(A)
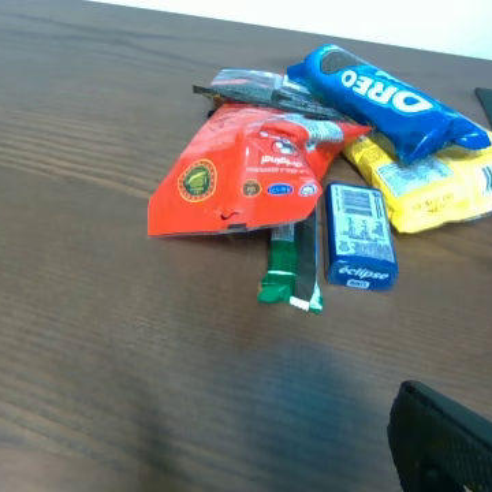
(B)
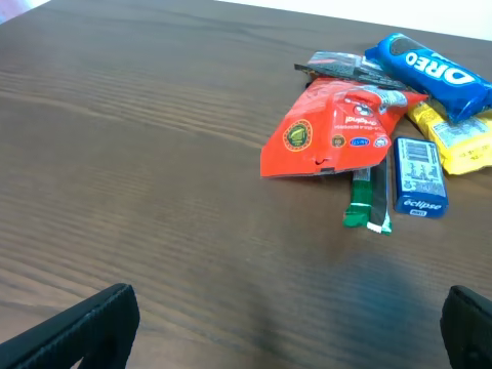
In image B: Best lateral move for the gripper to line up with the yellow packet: right.
